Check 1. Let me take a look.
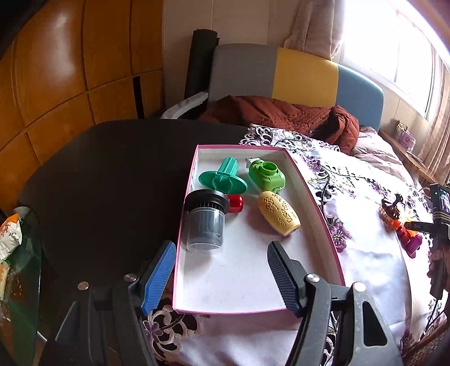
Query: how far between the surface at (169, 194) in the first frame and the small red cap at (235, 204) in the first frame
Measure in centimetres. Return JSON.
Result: {"answer_cm": 11.7}
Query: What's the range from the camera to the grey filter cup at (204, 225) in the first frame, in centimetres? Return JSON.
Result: {"answer_cm": 19.0}
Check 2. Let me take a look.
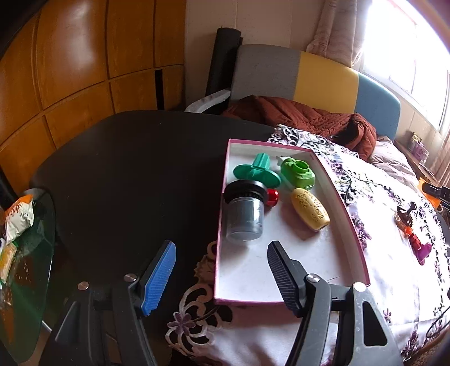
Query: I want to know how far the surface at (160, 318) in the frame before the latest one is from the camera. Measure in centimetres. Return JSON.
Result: {"answer_cm": 14.6}
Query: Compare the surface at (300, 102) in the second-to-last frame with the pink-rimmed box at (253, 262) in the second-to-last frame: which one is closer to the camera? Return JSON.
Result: {"answer": "pink-rimmed box at (253, 262) in the second-to-last frame"}
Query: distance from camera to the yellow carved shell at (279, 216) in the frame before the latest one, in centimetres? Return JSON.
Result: {"answer_cm": 22.0}
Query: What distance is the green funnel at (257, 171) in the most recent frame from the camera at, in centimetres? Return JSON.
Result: {"answer_cm": 26.2}
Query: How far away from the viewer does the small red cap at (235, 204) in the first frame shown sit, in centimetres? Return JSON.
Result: {"answer_cm": 23.9}
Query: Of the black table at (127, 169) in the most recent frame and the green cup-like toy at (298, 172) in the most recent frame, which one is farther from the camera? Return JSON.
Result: {"answer": "black table"}
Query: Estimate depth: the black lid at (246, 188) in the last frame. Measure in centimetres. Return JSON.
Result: {"answer_cm": 20.5}
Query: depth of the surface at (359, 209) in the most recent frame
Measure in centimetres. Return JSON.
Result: {"answer_cm": 25.4}
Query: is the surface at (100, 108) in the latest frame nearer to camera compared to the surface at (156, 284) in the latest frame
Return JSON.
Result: {"answer": false}
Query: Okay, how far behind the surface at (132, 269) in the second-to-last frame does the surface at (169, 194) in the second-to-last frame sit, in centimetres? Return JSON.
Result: {"answer_cm": 9.7}
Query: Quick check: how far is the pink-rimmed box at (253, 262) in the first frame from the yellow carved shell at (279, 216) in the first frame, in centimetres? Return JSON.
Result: {"answer_cm": 6.9}
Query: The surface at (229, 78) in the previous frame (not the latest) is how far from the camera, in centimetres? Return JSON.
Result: {"answer_cm": 84.8}
